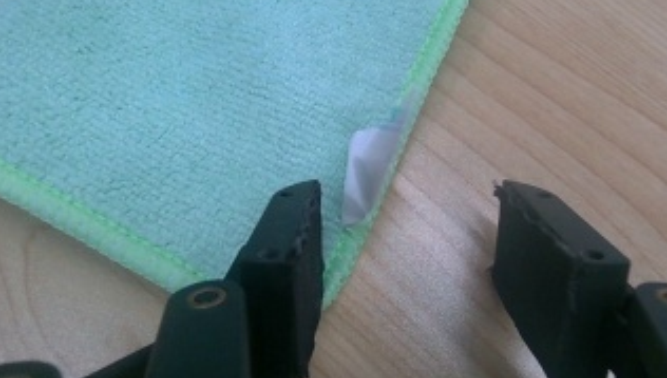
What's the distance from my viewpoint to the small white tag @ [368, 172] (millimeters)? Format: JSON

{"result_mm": 107}

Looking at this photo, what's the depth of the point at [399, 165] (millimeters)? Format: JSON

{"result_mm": 119}

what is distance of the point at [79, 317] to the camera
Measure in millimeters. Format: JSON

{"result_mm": 111}

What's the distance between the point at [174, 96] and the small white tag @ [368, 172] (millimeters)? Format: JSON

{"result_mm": 52}

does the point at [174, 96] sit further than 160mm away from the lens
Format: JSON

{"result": false}

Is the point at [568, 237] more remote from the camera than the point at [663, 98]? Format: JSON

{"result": false}

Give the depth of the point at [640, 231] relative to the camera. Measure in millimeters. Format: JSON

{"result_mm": 107}

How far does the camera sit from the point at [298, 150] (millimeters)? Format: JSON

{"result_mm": 106}

